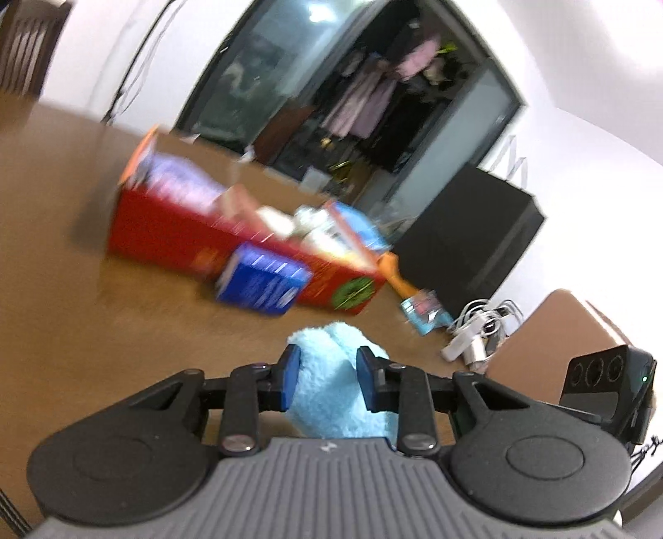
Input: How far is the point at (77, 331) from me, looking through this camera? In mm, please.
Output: Its depth is about 155 mm.
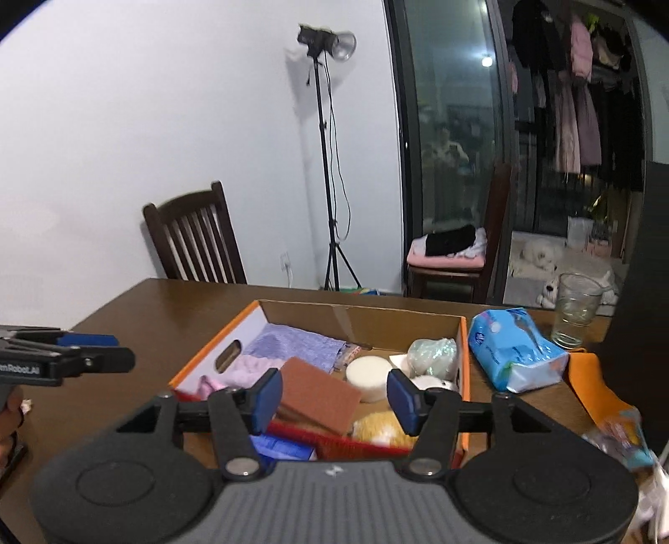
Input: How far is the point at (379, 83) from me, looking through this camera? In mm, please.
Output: Its depth is about 1406 mm.
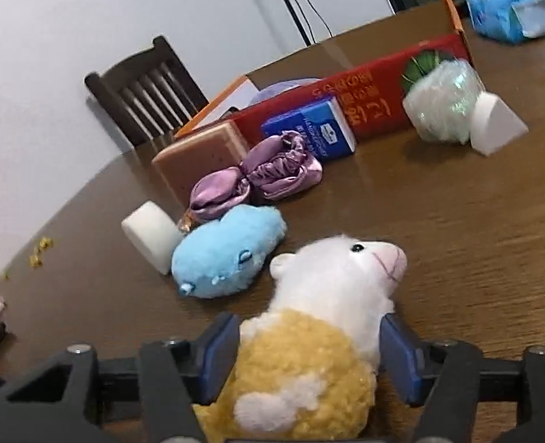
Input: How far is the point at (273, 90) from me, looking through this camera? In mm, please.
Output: Its depth is about 565 mm.
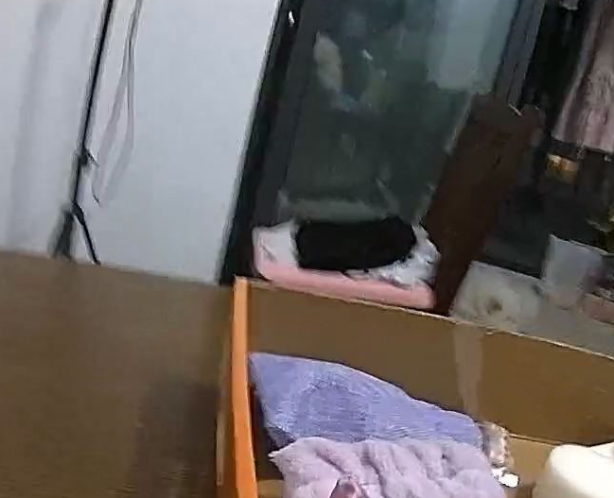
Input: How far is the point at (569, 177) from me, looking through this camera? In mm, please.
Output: Its depth is about 3526 mm.
